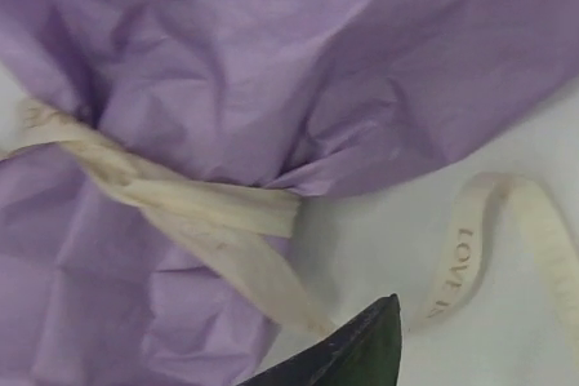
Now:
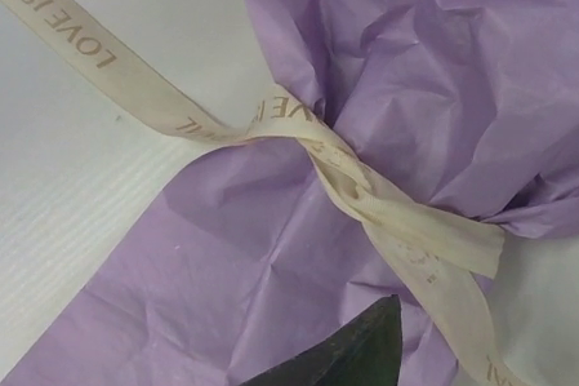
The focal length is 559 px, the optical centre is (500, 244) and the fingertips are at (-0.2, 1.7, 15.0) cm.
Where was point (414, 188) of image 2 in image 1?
[193, 170]
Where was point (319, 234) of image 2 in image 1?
[105, 229]
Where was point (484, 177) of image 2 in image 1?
[242, 143]
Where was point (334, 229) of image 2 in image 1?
[122, 222]
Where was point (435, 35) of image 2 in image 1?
[172, 26]
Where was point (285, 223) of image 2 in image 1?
[68, 226]
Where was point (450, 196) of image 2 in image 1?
[218, 167]
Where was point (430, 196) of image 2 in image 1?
[203, 172]
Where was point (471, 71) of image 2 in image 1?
[209, 51]
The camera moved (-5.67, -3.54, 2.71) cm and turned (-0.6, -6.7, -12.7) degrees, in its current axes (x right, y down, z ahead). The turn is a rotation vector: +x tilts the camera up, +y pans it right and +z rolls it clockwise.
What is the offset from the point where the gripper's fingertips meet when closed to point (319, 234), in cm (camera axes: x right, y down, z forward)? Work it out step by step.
In image 1: (105, 229)
Lens distortion: small
Without the rotation = (105, 229) rotated by (0.6, 6.7, 12.7) degrees = (207, 151)
Disparity in x = 207 - 319 = -112 px
Pixels from centre = 207 - 500 = -293 px
Depth = (focal length × move right - pixels from centre × move ahead) / disparity = (559 × (-5.67) - (-293) × 2.71) / (-112) = (-3169.53 - (-794.03)) / (-112) = -2375.5 / (-112) = 21.2 cm
Right of the camera = (x - centre x) × depth / focal length = (319 - 500) × 21.2 / 559 = -6.9 cm
Down from the camera = (y - centre y) × depth / focal length = (234 - 244) × 21.2 / 559 = -0.4 cm
From the fingertips = (right, down, depth) - fingertips = (-6.9, -0.4, 21.2) - (-0.2, 1.7, 15.0) = (-6.7, -2.1, 6.2) cm
Between the fingers? no
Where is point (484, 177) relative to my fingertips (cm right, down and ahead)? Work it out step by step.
In image 1: (242, 143)
Lens distortion: small
Without the rotation = (242, 143) rotated by (0.6, 6.7, 12.7) degrees = (344, 96)
Disparity in x = 344 - 484 = -140 px
Pixels from centre = 344 - 500 = -156 px
Depth = (focal length × move right - pixels from centre × move ahead) / disparity = (559 × (-5.67) - (-156) × 2.71) / (-140) = (-3169.53 - (-422.76)) / (-140) = -2746.77 / (-140) = 19.6 cm
Right of the camera = (x - centre x) × depth / focal length = (484 - 500) × 19.6 / 559 = -0.6 cm
Down from the camera = (y - centre y) × depth / focal length = (177 - 244) × 19.6 / 559 = -2.3 cm
From the fingertips = (right, down, depth) - fingertips = (-0.6, -2.3, 19.6) - (-0.2, 1.7, 15.0) = (-0.4, -4.0, 4.6) cm
Between the fingers? no
